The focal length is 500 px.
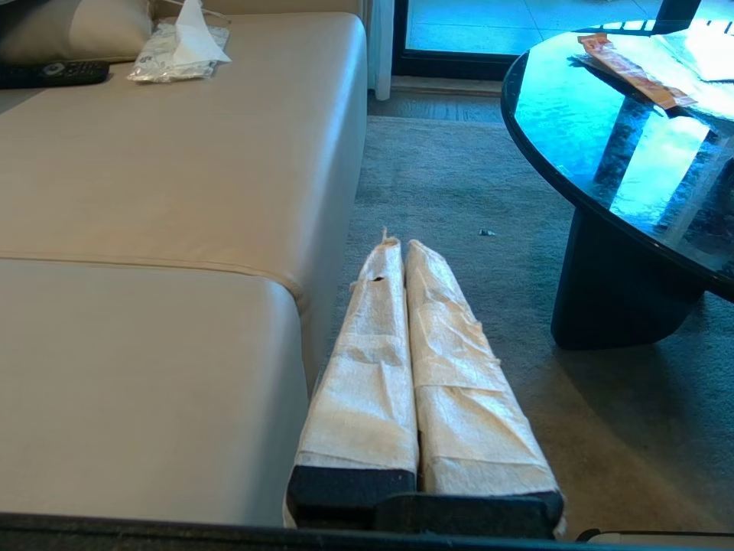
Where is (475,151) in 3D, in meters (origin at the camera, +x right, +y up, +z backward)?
(0.324, 0.373, -1.513)

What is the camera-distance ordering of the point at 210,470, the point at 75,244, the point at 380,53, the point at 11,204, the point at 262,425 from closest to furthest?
the point at 210,470, the point at 262,425, the point at 75,244, the point at 11,204, the point at 380,53

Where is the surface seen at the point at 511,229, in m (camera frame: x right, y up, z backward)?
(0.357, 0.114, -1.238)

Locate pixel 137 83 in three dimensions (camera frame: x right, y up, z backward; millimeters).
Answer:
(-360, 299, -762)

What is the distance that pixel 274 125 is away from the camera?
681mm

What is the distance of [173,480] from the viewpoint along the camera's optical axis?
32.3 centimetres

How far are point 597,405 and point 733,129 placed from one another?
478 millimetres

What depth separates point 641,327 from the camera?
922mm

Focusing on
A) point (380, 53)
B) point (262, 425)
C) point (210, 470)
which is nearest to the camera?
point (210, 470)

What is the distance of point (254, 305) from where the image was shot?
1.482 ft

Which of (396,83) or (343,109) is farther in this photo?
(396,83)

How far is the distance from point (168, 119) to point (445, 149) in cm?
99.5

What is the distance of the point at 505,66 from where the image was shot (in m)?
1.87

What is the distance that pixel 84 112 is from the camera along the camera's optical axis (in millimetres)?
701

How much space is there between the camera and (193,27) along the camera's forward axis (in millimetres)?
803

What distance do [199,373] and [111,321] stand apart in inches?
4.17

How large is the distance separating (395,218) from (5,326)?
0.94 m

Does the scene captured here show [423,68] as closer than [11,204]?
No

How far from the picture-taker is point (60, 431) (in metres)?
0.34

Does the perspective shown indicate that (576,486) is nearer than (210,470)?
No

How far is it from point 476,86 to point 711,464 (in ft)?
4.86

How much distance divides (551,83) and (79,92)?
74.2 centimetres

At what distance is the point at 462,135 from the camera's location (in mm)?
1584
